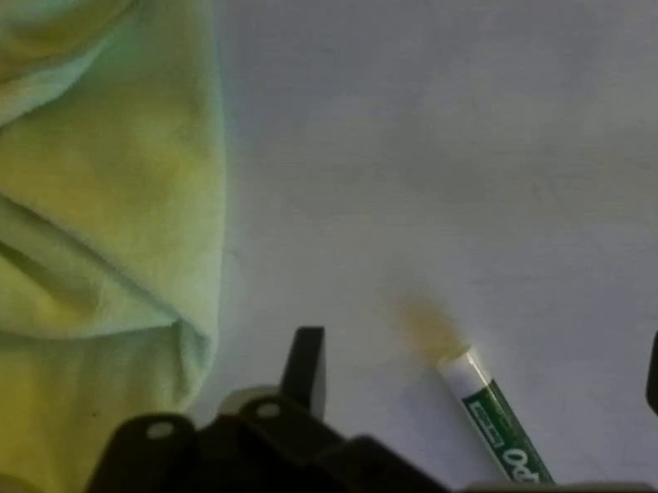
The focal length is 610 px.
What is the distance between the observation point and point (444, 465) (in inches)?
10.59

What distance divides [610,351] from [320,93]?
0.168 m

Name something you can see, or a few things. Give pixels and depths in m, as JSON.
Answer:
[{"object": "marker", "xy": [497, 422], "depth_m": 0.252}]

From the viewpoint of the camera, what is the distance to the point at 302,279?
275mm

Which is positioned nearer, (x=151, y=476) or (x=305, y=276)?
(x=151, y=476)

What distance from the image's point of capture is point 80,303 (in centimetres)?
24.8

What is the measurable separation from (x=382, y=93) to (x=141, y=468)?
7.86 inches

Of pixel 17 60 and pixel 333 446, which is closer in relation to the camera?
pixel 333 446

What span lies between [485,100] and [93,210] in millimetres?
166

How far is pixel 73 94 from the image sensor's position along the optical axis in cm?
26.9

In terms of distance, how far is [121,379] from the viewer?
28.5 cm

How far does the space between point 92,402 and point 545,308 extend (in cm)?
21.0

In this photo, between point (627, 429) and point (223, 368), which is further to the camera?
point (223, 368)

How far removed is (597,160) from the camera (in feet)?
0.808

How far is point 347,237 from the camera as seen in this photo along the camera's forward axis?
270mm

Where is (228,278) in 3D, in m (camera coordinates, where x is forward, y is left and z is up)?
(0.282, 0.046, -0.015)

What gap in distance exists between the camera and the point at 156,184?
25.6 centimetres

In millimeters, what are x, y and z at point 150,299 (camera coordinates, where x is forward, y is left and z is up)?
(251, 72, -22)
